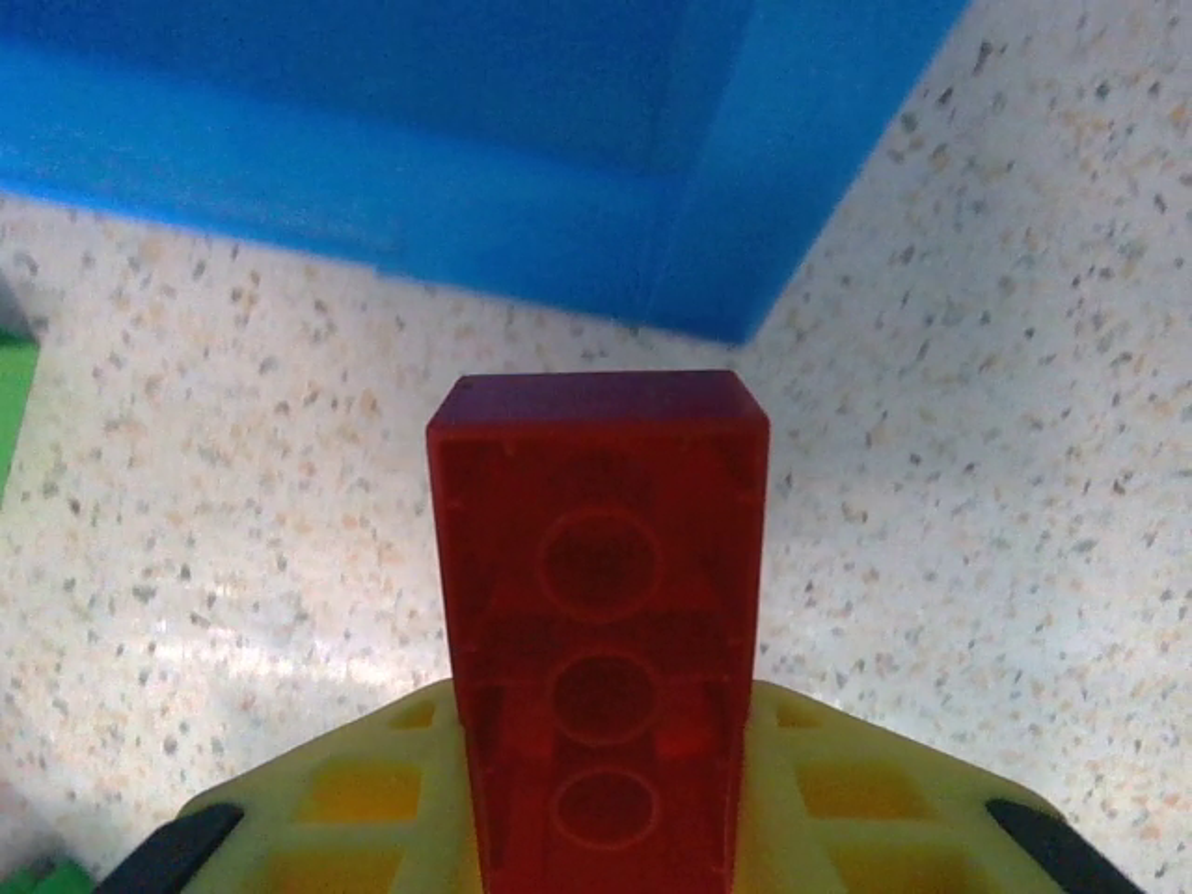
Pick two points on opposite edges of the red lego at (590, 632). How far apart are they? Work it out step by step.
Physical span: about 3.2 cm
Edges: (449, 632), (755, 632)
Span in pixels = 755 - 449 = 306 px
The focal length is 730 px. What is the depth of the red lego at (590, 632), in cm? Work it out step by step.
Distance from the camera = focal length * physical span / span in pixels = 730 * 3.2 / 306 = 7.6 cm
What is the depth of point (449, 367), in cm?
13.5
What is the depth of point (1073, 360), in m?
0.134
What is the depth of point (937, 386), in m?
0.135
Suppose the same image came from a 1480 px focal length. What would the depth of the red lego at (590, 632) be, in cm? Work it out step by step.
Distance from the camera = focal length * physical span / span in pixels = 1480 * 3.2 / 306 = 15.5 cm
